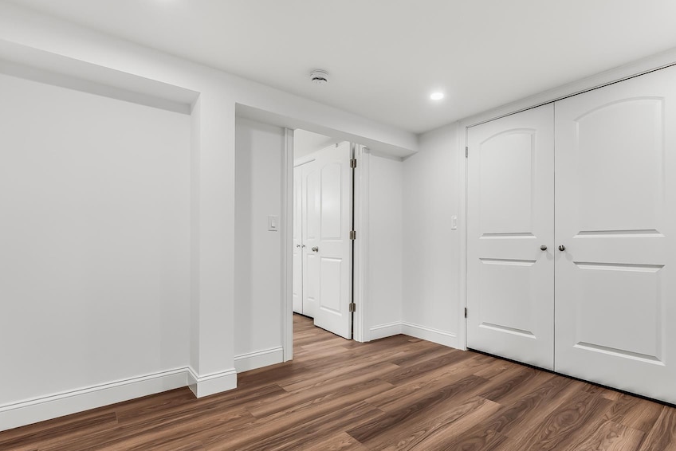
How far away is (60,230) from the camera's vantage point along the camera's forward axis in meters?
2.09

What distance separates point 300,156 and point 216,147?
2523 mm

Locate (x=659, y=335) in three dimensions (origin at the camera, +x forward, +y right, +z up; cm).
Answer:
(201, 202, -69)

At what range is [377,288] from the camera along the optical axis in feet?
11.9

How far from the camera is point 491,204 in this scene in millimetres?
3001

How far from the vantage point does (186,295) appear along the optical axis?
8.12ft

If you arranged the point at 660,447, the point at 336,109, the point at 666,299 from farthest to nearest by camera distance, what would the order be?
1. the point at 336,109
2. the point at 666,299
3. the point at 660,447

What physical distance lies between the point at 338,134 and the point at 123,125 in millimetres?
1628

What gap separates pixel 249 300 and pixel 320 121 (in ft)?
5.21

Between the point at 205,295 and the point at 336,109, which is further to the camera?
the point at 336,109

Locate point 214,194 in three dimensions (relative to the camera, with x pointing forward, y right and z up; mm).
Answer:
(2393, -832, 202)

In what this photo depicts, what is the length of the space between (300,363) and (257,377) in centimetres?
41

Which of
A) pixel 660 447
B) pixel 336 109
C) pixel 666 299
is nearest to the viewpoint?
pixel 660 447

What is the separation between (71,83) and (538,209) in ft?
10.9

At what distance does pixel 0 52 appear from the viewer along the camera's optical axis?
1.93m

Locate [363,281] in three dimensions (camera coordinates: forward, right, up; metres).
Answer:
(3.49, 0.27, -0.59)

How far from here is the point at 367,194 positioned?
359cm

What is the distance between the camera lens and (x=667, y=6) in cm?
170

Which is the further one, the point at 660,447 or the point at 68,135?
the point at 68,135

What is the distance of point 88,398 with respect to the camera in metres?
2.09

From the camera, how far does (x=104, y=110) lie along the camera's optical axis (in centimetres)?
227

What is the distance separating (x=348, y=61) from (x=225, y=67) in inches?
33.1
